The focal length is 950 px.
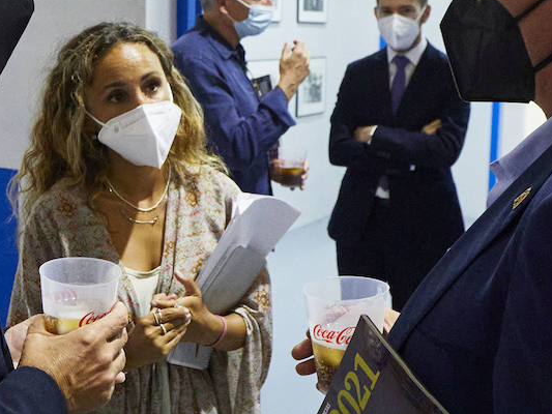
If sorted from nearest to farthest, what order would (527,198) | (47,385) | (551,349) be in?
(551,349), (527,198), (47,385)

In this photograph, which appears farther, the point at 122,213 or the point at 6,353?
the point at 122,213

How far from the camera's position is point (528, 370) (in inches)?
31.4

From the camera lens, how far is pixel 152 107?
7.12 feet

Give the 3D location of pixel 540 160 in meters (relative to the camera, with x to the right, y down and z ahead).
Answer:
(0.28, -0.05, 1.01)

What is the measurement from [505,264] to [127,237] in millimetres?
1352

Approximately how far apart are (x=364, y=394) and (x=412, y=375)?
98 mm

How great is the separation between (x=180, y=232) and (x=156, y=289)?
0.15 metres

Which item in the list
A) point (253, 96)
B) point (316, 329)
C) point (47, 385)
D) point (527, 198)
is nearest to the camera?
point (527, 198)

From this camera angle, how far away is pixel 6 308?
3.92 meters

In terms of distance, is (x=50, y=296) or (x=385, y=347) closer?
(x=385, y=347)

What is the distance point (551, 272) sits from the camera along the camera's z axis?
794 mm

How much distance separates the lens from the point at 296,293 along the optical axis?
252 inches

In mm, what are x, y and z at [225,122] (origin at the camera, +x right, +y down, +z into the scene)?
(-199, -328, 3706)

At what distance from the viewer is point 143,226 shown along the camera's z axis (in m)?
2.17

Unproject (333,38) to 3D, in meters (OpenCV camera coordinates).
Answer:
(0.47, -1.37, 7.78)

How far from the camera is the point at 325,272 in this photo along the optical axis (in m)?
6.54

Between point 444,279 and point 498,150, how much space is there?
6759 millimetres

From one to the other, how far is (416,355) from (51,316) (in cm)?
70

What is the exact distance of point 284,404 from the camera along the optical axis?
4.55 m

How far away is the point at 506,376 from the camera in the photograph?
820mm

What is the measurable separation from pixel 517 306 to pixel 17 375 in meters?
0.68

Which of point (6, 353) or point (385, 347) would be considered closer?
point (385, 347)
